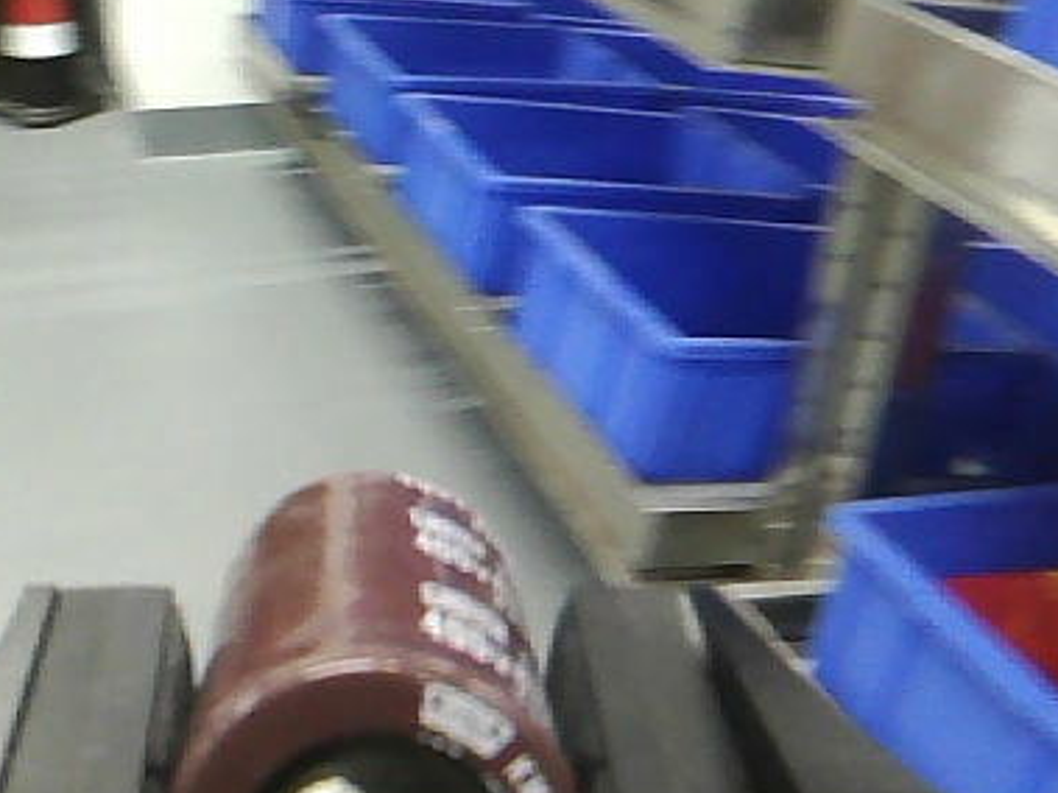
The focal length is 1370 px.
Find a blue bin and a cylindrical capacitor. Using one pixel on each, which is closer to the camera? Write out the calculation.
Blue bin: at (1037, 763), depth: about 91.8 cm
Cylindrical capacitor: at (367, 763), depth: about 10.7 cm
Comparison: 10.7 < 91.8
Closer to the camera: cylindrical capacitor
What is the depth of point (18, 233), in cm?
272.4
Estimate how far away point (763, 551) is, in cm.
132.6
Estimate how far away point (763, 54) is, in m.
1.220
